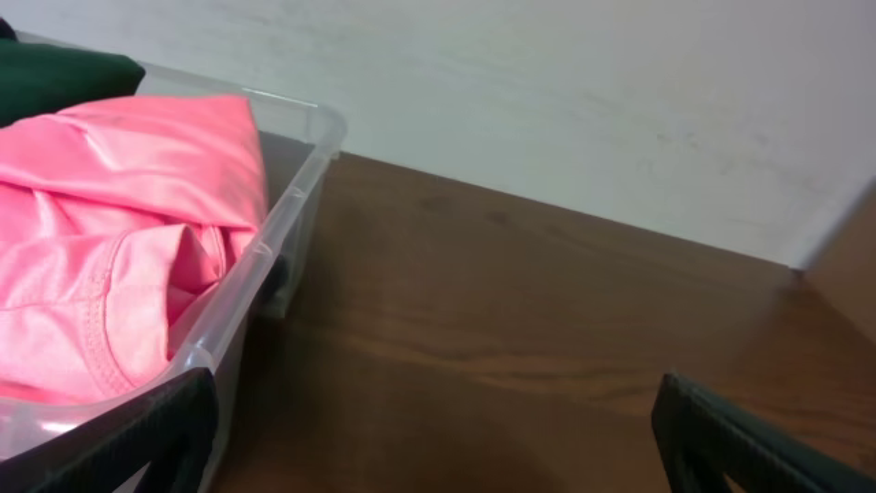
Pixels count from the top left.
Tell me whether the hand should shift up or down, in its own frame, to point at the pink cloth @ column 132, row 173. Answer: up
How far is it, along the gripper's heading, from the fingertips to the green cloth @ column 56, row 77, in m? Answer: 0.159
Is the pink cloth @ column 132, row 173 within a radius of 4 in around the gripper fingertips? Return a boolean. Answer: false
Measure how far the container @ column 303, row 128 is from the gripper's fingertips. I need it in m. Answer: 0.281
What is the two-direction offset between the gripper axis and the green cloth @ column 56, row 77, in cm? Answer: left: 18.8, up: 5.6
